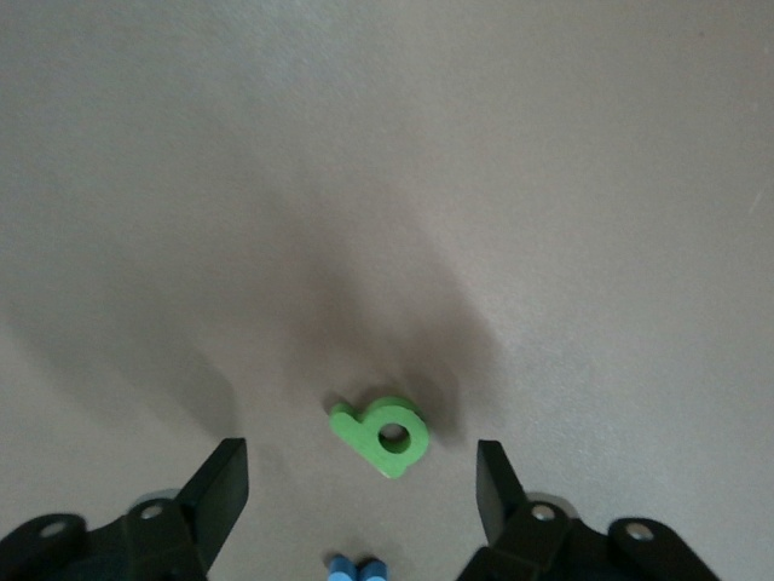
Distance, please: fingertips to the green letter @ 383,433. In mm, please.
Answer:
The green letter @ 383,433 sits 16 mm from the gripper's fingertips.
